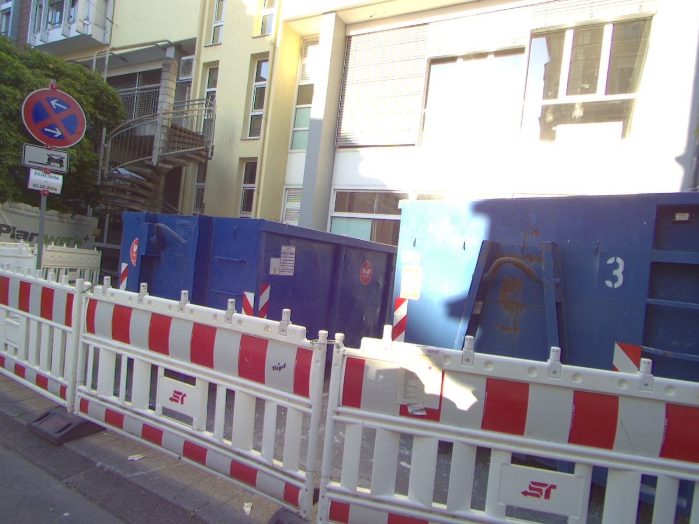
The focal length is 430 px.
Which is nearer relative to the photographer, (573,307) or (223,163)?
(573,307)

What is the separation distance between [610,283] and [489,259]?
0.82m

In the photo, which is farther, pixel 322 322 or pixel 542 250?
pixel 322 322

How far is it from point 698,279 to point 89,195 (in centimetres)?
1305

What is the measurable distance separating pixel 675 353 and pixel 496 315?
114 centimetres

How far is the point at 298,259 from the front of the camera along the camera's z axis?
4.44 m

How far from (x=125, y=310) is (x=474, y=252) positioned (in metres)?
7.92

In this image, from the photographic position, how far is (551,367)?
125 inches

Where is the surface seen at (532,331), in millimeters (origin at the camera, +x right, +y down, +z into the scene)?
(1390, 511, 3301)

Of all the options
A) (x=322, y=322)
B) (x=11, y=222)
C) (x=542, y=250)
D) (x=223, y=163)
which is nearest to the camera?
(x=542, y=250)

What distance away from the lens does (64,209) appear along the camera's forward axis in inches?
400

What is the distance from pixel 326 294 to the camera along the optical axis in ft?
16.0

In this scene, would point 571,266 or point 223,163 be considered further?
point 223,163

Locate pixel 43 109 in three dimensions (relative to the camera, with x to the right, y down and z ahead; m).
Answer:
(-3.25, -1.55, 4.53)

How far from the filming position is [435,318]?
150 inches

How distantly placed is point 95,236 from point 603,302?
12.4m

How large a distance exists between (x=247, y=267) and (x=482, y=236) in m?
2.11

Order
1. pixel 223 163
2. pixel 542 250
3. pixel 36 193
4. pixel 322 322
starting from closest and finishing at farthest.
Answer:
1. pixel 542 250
2. pixel 322 322
3. pixel 36 193
4. pixel 223 163

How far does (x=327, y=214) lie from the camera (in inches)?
465

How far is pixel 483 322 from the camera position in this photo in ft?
11.7

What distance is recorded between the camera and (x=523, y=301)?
11.0 feet

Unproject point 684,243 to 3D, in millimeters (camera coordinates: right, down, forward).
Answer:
(2168, -113, 2857)

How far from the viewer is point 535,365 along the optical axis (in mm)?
3252
